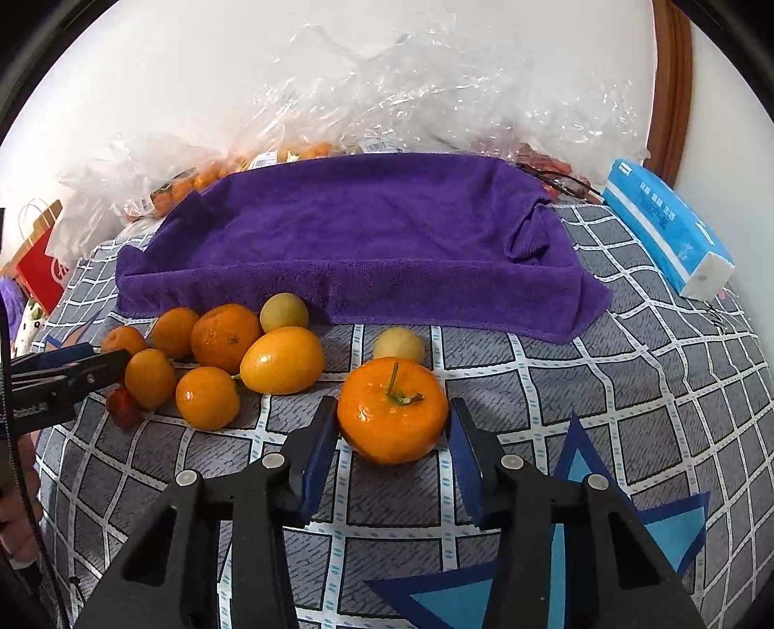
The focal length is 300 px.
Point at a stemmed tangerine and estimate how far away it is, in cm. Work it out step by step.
Position in the image: (392, 411)
Edges: (338, 401), (446, 420)
Size in pixels = √((446 - 338)² + (420 - 401)²) = 110 px
Real size ≈ 3.9 cm
Distance from the camera = focal length × real size / size in pixels = 300 × 3.9 / 110 = 10.6 cm
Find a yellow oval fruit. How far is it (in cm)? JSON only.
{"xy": [283, 361], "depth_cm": 12.6}
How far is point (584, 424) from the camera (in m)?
0.11
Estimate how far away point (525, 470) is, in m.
0.07
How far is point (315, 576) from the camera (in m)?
0.08
